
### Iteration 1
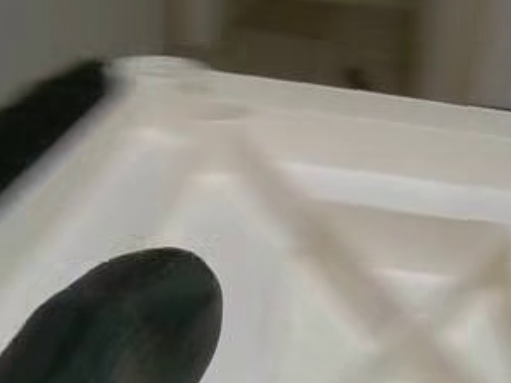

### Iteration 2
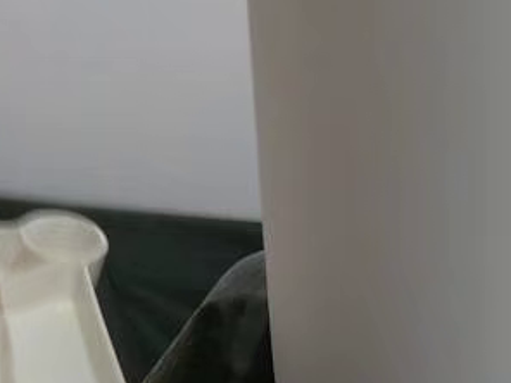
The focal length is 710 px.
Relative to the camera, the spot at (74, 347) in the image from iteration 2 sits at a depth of 47 cm.
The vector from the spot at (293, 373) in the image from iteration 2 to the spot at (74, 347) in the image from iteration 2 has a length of 43 cm.
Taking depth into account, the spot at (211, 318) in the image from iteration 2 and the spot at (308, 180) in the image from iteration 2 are 2 cm apart.
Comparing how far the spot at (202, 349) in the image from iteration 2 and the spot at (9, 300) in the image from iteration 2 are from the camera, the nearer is the spot at (202, 349) in the image from iteration 2.
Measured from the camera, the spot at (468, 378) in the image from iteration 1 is 25 cm away.
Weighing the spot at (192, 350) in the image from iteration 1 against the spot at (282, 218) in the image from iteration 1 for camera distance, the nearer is the spot at (192, 350) in the image from iteration 1.
